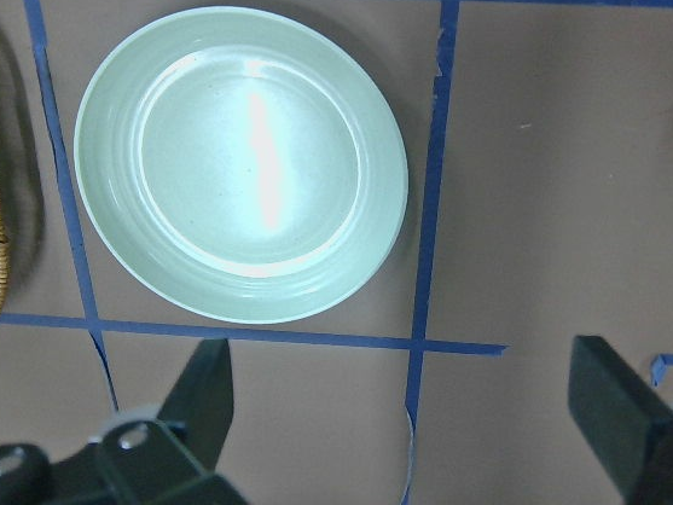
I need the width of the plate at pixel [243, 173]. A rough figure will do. 19 cm
